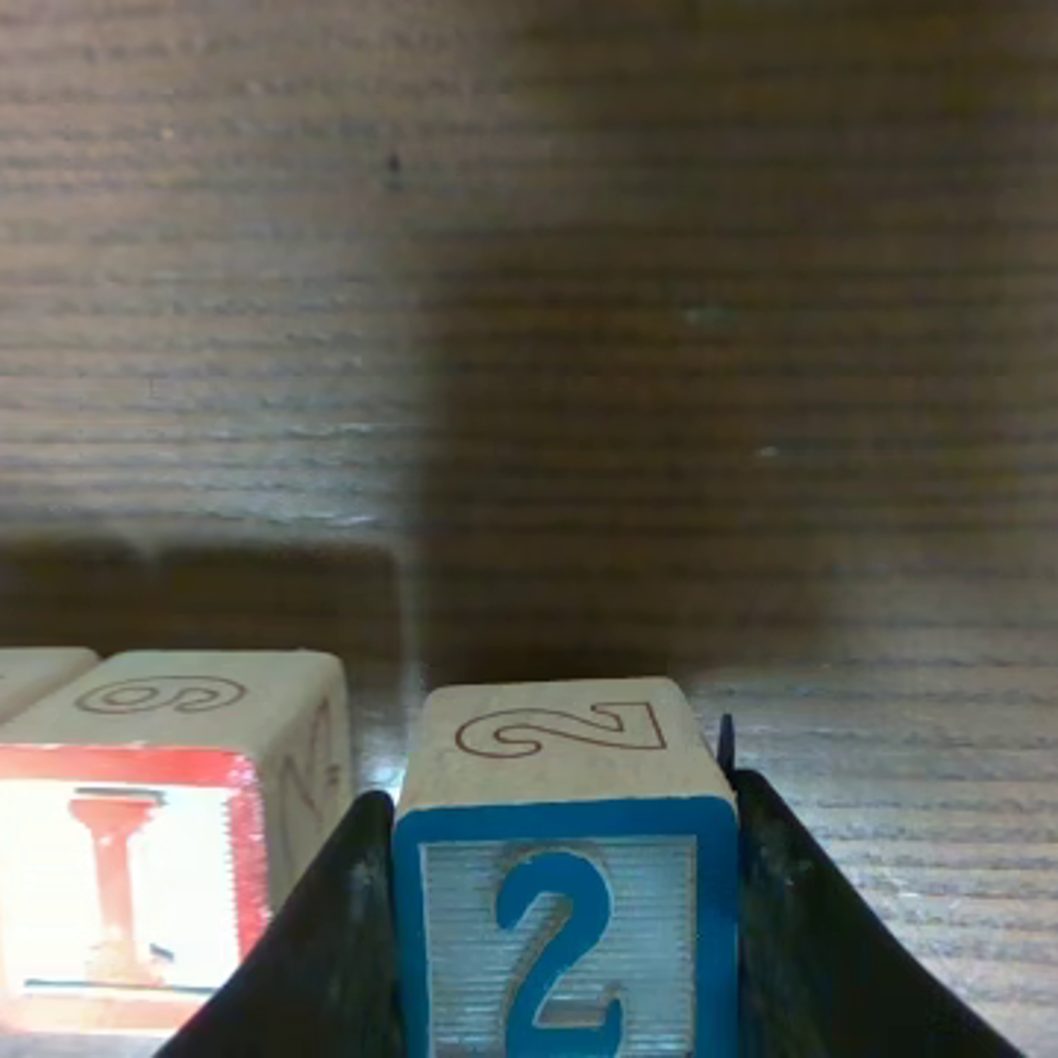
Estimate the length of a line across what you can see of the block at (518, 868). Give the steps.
Physical span ≈ 2.8 cm
Edge pixels: (395, 868), (736, 868)
Span in the image = 736 - 395 = 341 px
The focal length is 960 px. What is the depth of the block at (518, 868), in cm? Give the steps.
Distance = focal length * physical span / span in the image = 960 * 2.8 / 341 = 7.9 cm
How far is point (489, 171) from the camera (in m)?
0.107
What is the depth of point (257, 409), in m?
0.114
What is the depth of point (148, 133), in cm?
10.9
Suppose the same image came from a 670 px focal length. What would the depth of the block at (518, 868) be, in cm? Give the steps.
Distance = focal length * physical span / span in the image = 670 * 2.8 / 341 = 5.5 cm
